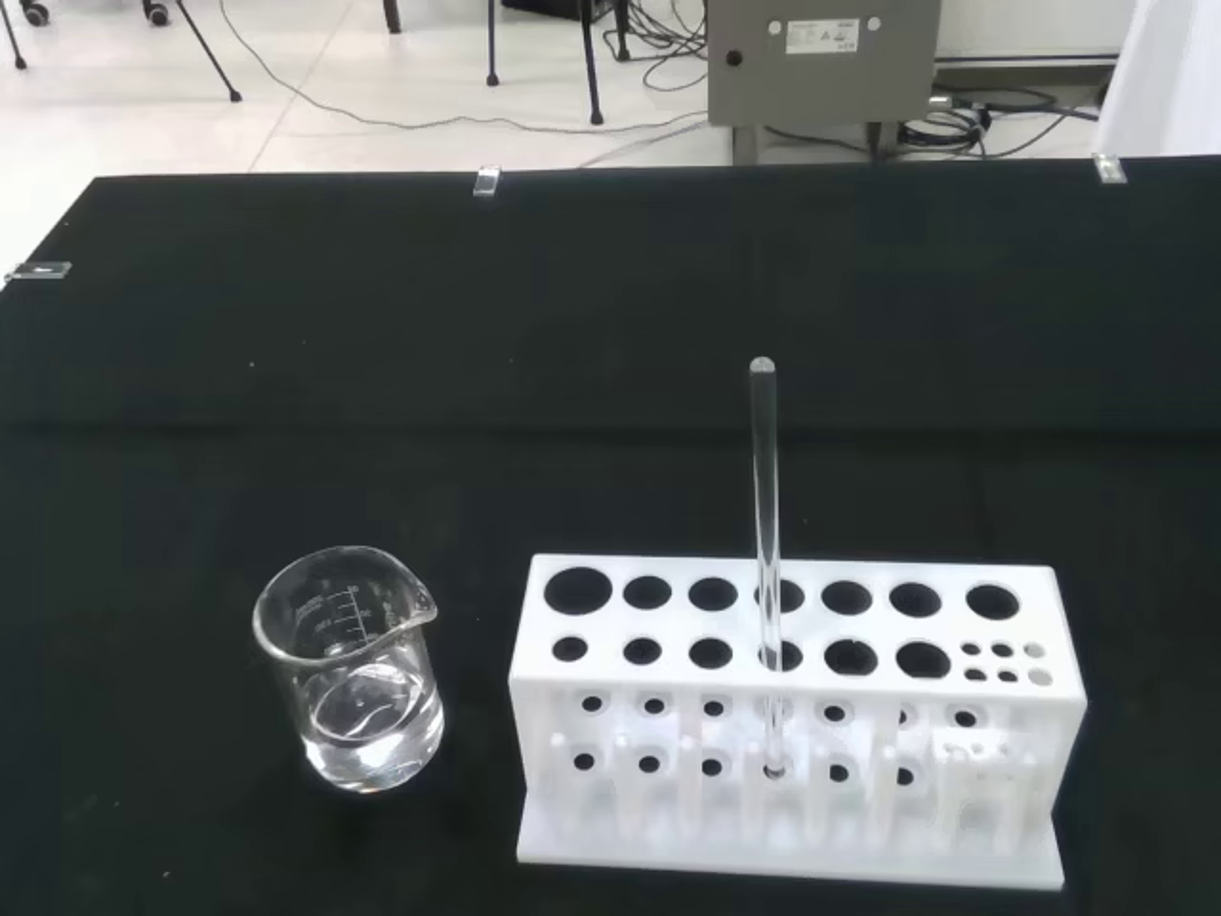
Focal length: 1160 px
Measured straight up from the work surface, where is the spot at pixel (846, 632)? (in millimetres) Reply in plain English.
The spot at pixel (846, 632) is 90mm above the work surface.
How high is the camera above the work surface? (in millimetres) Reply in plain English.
The lens's height over the work surface is 469mm.
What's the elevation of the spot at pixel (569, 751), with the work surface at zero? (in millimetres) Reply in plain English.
Relative to the work surface, the height of the spot at pixel (569, 751) is 52mm.
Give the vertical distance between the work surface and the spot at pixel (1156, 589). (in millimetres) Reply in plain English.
Measured up from the work surface, the spot at pixel (1156, 589) is at 0mm.
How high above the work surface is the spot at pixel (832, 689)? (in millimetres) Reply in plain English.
Relative to the work surface, the height of the spot at pixel (832, 689) is 89mm.
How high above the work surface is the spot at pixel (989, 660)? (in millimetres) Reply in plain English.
Measured up from the work surface, the spot at pixel (989, 660) is at 89mm.
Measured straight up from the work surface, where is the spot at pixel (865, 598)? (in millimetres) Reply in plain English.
Measured up from the work surface, the spot at pixel (865, 598) is at 82mm.
